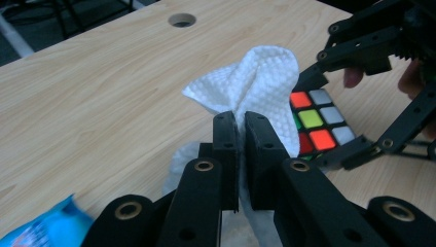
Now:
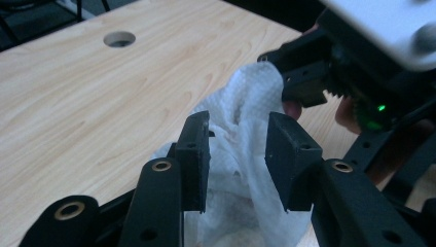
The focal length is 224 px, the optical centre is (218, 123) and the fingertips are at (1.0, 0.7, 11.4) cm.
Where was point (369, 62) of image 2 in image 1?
out of view
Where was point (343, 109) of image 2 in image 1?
[409, 75]
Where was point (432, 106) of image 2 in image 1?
out of view
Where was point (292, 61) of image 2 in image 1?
[361, 28]
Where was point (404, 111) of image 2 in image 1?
out of view
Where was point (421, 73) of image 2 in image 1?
out of view
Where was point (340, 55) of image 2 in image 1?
[413, 18]
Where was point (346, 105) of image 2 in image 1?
[411, 70]
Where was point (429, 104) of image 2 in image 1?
out of view
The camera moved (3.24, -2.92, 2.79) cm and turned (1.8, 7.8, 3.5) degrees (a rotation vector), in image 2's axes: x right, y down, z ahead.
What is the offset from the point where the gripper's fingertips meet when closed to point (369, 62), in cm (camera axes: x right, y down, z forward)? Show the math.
In image 1: out of view, so can't triangulate
Depth by eye ≈ 10.6 cm
Right of the camera ≈ 7.3 cm
Down from the camera ≈ -2.9 cm
Offset = (right, down, depth) - fingertips = (7.3, -2.9, 10.6) - (1.0, 0.7, 11.4) = (6.3, -3.6, -0.8) cm
Would closing now pinch that exact spot? no
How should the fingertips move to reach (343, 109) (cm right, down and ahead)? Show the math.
In image 1: (409, 75)
Lens distortion: small
Corrected for the turn = (409, 75) rotated by (-1.8, -7.8, -3.5) degrees = (358, 77)
Shift in y = 77 - 109 = -32 px
Pixels from centre = 77 - 123 = -46 px
Depth = (focal length × move down - pixels from centre × move ahead) / shift = (224 × (-2.92) - (-46) × 2.79) / (-32) = (-654.08 - (-128.34)) / (-32) = -525.74 / (-32) = 16.4 cm
Right of the camera ≈ 9.3 cm
Down from the camera ≈ -1.0 cm
Offset = (right, down, depth) - fingertips = (9.3, -1.0, 16.4) - (1.0, 0.7, 11.4) = (8.3, -1.7, 5.0) cm
Would closing now pinch that exact spot? no
